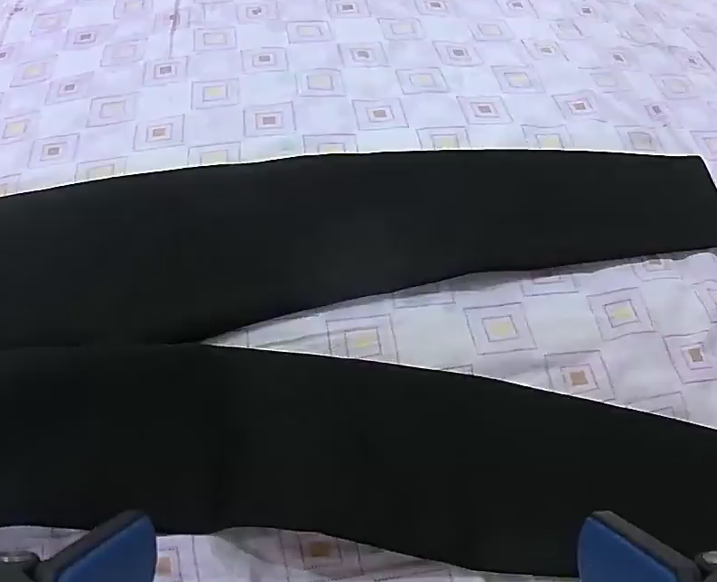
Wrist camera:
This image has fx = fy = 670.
The surface at 386,402 is it farther from camera than the surface at 98,3?
(A) No (B) Yes
Answer: (A) No
Check the photo: how much farther is the surface at 173,242 than the surface at 140,454?
(A) 8.4 centimeters (B) 43.2 centimeters (C) 25.0 centimeters (D) 14.5 centimeters
Answer: (A) 8.4 centimeters
How far apart are the surface at 386,402 and the surface at 140,454 in real space, point to point?
(A) 138.3 centimeters (B) 30.9 centimeters (C) 14.6 centimeters (D) 65.3 centimeters
Answer: (C) 14.6 centimeters
i need the depth for the surface at 11,206
(A) 45.8 centimeters (B) 70.8 centimeters
Answer: (A) 45.8 centimeters
In terms of distance from the camera, does the surface at 253,473 exceed the surface at 406,193?
(A) Yes (B) No
Answer: (B) No
The surface at 253,473 from the surface at 406,193, distance?
(A) 5.9 centimeters (B) 22.8 centimeters (C) 44.8 centimeters (D) 11.6 centimeters
Answer: (B) 22.8 centimeters
Between the surface at 173,242 and the surface at 11,206, what's the distance?
(A) 8.2 centimeters (B) 14.3 centimeters
Answer: (B) 14.3 centimeters
